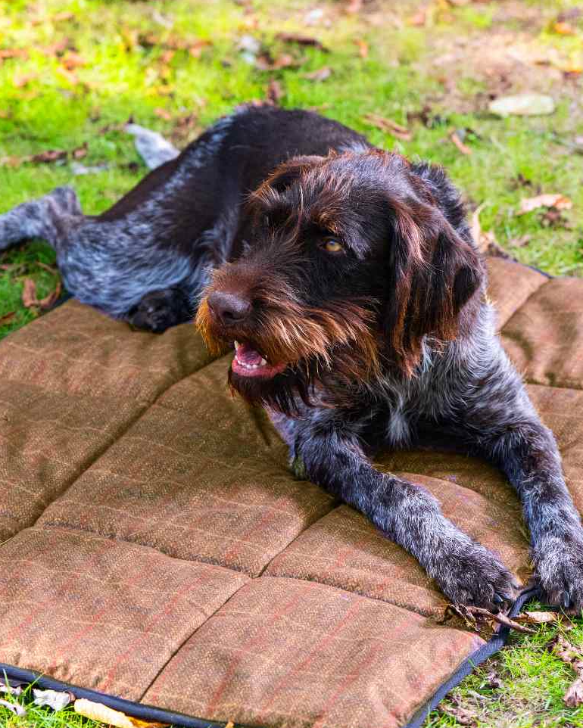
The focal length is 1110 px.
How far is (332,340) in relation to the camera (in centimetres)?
340

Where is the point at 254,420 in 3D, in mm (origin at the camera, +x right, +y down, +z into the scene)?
(-142, 213, 4206)

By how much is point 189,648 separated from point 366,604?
52cm

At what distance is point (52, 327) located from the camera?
4.84 m

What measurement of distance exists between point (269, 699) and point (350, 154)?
5.84 ft

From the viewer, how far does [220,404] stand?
4.27 m

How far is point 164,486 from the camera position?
12.5 feet

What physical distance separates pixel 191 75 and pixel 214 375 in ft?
11.4

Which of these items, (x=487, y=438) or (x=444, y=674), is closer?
(x=444, y=674)

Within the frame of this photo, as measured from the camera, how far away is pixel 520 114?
677 cm

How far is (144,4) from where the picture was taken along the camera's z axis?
26.1 feet

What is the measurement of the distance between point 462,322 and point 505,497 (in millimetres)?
608

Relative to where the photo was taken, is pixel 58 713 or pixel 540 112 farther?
pixel 540 112

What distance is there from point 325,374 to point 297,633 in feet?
2.93

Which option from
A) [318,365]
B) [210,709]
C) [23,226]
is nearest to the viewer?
[210,709]

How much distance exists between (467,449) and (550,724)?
1.32 metres

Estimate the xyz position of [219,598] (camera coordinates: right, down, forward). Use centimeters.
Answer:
(-21, 68, 321)

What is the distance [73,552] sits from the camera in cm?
347

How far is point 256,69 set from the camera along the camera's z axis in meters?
7.36

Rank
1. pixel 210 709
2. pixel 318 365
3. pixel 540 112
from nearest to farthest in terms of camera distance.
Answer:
1. pixel 210 709
2. pixel 318 365
3. pixel 540 112

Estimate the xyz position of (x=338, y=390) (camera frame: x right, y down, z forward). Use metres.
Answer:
(0.16, 0.09, 3.79)

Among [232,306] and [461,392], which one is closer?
[232,306]

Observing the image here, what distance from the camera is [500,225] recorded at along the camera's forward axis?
18.8ft
